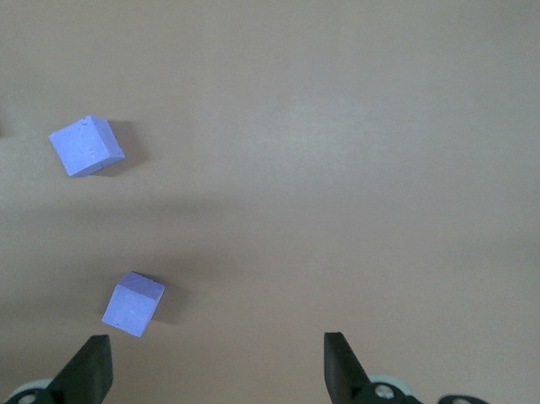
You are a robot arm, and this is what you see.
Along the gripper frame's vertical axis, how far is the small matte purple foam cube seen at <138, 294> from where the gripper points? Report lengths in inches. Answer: Down: 3.8 in.
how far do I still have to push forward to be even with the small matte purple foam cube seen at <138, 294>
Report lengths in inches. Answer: Approximately 12.4 in.
